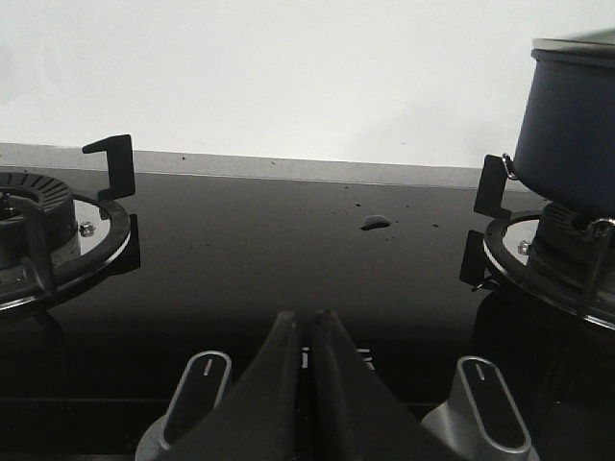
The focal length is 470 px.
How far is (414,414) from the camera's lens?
0.692 ft

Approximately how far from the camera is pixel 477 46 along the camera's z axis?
1.742 feet

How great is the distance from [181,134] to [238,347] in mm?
365

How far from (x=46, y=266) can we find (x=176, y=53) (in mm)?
320

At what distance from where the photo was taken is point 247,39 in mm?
516

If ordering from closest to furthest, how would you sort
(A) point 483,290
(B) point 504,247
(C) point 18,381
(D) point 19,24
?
(C) point 18,381 → (A) point 483,290 → (B) point 504,247 → (D) point 19,24

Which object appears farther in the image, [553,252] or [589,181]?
[553,252]

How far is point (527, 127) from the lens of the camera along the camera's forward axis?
0.31 m

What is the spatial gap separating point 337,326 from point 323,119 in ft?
1.56

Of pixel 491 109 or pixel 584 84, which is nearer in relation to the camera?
pixel 584 84

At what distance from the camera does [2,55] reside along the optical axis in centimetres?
51.4

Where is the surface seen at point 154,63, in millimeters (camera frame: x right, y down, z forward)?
(-168, -162, 522)

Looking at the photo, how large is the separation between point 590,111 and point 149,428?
0.27 metres

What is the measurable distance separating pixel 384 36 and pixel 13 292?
1.403 feet

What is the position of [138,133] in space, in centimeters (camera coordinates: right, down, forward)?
(-19.6, -9.1, 55.2)

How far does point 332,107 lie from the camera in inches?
21.61

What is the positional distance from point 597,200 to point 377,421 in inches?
10.04

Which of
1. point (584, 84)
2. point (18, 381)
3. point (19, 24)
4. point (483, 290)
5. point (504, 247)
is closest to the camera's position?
point (18, 381)

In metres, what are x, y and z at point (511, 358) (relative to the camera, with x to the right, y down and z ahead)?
(0.107, 0.077, 0.250)

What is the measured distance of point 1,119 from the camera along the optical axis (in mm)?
541

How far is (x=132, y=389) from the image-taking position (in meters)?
0.21

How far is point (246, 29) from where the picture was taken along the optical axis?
1.679 feet

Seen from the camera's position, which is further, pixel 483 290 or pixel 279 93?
pixel 279 93
